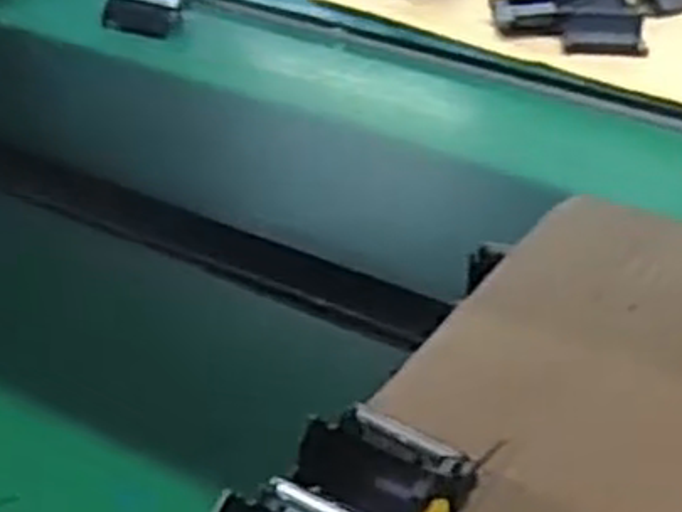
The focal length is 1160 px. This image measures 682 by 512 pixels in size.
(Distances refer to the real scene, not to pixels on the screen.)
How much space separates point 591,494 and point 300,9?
0.641 meters

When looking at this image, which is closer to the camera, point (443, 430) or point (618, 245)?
point (443, 430)

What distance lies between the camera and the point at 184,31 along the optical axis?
1044 millimetres

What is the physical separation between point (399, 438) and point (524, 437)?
0.076 metres

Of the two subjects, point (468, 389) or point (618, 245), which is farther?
point (618, 245)

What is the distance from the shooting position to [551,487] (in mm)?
527

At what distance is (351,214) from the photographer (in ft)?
2.795

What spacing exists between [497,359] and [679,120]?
368 millimetres

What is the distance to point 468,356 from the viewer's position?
60.4 cm

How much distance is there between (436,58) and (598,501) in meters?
0.541

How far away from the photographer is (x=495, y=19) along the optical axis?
1.003 m

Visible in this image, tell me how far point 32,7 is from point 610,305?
66.5 cm

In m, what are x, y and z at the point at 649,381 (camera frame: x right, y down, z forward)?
(0.155, 0.063, 0.579)

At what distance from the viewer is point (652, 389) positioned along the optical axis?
1.880ft

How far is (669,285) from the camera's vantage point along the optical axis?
0.645 m

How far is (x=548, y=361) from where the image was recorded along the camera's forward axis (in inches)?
23.75

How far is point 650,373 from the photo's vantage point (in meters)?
0.587

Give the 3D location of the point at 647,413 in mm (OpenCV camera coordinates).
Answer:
(149, 77, 558)

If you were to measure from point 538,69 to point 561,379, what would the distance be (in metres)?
0.435

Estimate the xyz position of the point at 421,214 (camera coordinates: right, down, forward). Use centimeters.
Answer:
(5.9, -3.0, 85.4)
